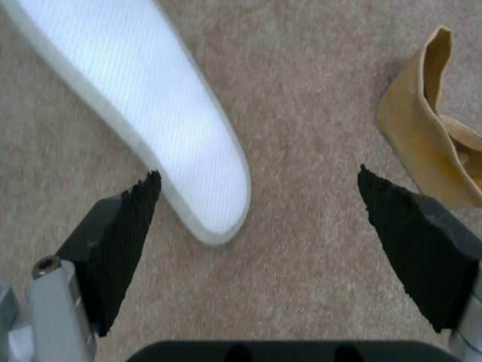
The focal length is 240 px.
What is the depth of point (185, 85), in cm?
21.5
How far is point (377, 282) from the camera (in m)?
0.293
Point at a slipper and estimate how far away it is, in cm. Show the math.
Position in the image: (165, 125)
Edge pixels: (108, 125), (191, 54)
Size in pixels = √((191 - 108)² + (125 - 54)²) = 109 px
Actual size ≈ 9.4 cm
Depth = focal length × actual size / size in pixels = 240 × 9.4 / 109 = 20.7 cm
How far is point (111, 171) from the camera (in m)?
0.223
